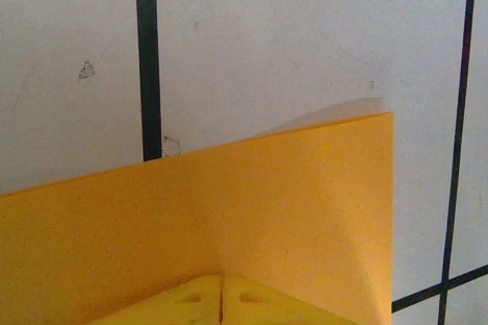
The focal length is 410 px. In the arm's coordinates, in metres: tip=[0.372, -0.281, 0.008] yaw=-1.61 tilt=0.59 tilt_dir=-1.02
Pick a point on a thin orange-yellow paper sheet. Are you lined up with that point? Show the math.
Thin orange-yellow paper sheet: at (287, 210)
Where the gripper would land: (218, 295)
Gap right in the image ≈ 0.018 m
Gap up in the image ≈ 0.018 m
Image right, in the arm's axes = (cos(yaw), sin(yaw)) = (cos(-1.61), sin(-1.61)) = (-0.039, -0.999)
Image up, in the arm's axes = (-sin(yaw), cos(yaw)) = (0.999, -0.039)
Move = gap right * image right + gap up * image up = 0.018 * (-0.039, -0.999) + 0.018 * (0.999, -0.039) = (0.017, -0.019) m
Goal = tip + move = (0.372, -0.281) + (0.017, -0.019) = (0.389, -0.300) m
Distance to move = sqrt(0.017^2 + (-0.019)^2) = 0.025 m
Lined up (within 0.02 m)? 0.025 >= 0.02, so no
